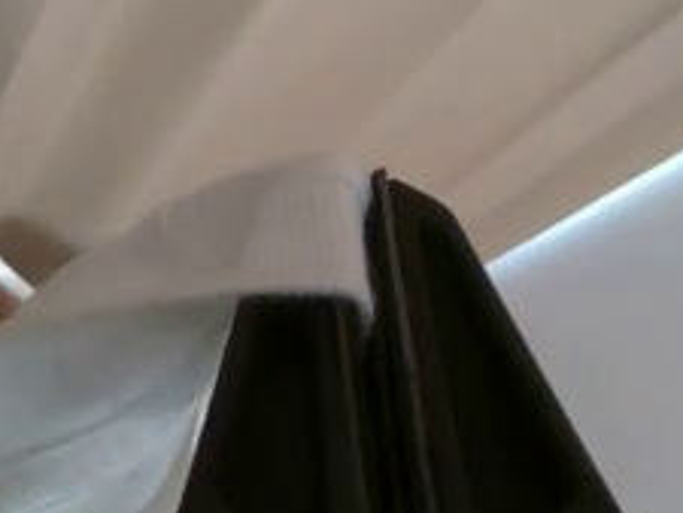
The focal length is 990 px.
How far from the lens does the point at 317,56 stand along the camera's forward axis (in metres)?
0.839

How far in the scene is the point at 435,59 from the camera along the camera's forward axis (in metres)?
0.856

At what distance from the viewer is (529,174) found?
112.5 cm

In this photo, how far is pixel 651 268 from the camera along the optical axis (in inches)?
47.27

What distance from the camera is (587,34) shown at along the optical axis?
2.769 ft

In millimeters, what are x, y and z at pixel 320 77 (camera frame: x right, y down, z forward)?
(-19, -158, 873)

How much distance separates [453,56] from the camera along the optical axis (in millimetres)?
860

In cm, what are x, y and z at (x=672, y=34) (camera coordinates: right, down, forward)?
(28.2, -18.9, 85.7)

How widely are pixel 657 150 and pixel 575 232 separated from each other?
0.233 meters

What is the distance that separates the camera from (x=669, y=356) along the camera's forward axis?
1.179 m

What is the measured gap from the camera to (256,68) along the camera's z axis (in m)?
0.838

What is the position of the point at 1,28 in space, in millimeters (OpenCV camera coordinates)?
(-265, -177, 754)

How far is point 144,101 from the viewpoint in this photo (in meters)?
0.884
